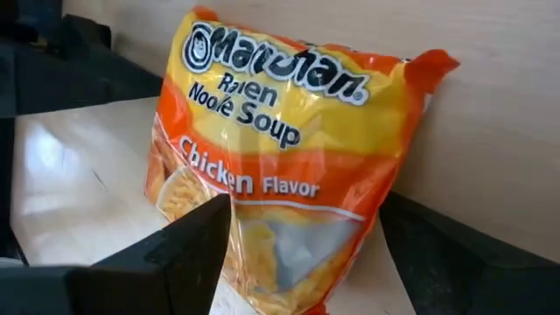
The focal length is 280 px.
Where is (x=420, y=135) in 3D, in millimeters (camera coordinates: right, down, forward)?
(53, -8, 107)

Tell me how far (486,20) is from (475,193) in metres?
0.058

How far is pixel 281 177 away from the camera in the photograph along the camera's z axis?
103 millimetres

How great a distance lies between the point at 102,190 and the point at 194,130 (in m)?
0.195

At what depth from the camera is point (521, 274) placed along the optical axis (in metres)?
0.051

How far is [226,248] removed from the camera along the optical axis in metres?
0.095

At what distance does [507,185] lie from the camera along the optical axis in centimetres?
9.2

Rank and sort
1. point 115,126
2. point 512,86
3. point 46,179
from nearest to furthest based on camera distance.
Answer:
point 512,86 < point 115,126 < point 46,179

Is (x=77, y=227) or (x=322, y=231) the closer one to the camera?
(x=322, y=231)

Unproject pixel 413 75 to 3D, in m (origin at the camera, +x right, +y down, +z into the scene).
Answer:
(0.043, -0.026, 0.090)

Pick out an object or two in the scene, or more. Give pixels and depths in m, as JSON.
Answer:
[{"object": "packet", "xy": [280, 175], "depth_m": 0.103}]

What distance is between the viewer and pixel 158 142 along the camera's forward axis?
0.491 ft

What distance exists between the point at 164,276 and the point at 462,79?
108 mm

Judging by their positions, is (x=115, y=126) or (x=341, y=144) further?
(x=115, y=126)

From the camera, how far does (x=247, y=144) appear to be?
10.9cm

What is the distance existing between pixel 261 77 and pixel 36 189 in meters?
0.443

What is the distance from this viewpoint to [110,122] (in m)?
0.253

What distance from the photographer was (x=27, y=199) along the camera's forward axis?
1.386 ft
